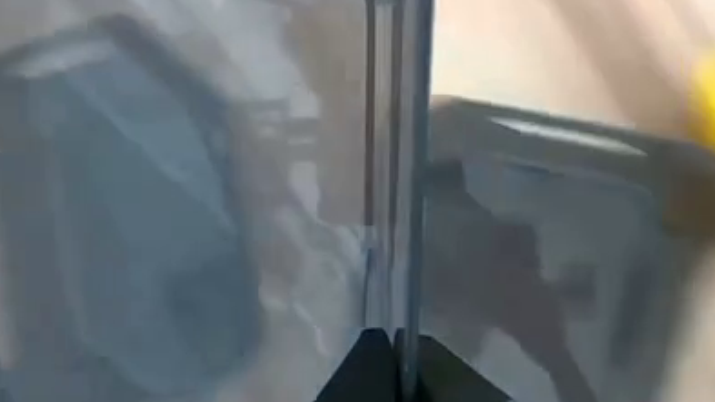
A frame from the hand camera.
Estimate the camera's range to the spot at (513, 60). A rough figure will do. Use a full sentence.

From the viewpoint of this photo, the spot at (513, 60) is 0.32 m away.

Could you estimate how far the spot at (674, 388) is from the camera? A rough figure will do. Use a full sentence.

The distance between the lens and the spot at (674, 388) is 0.29 m.

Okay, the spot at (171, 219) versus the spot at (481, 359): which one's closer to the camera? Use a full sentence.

In the comparison between the spot at (171, 219) and the spot at (481, 359), the closer to the camera is the spot at (171, 219).

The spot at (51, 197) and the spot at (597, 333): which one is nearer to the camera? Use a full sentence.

Depth-wise, of the spot at (51, 197) and the spot at (597, 333), the nearer is the spot at (51, 197).

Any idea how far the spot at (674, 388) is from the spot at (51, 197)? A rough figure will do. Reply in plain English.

Straight-line distance, the spot at (674, 388) to the spot at (51, 197): 0.30 m.

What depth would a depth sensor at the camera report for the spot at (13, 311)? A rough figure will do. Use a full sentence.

The distance from the camera to the spot at (13, 311) is 0.22 m.

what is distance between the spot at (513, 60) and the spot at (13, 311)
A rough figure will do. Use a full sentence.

A straight line from the spot at (513, 60) to the spot at (13, 311) would be 0.27 m long.

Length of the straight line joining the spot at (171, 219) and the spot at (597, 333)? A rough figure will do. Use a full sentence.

The Euclidean distance from the spot at (171, 219) to the spot at (597, 333) measures 0.22 m.

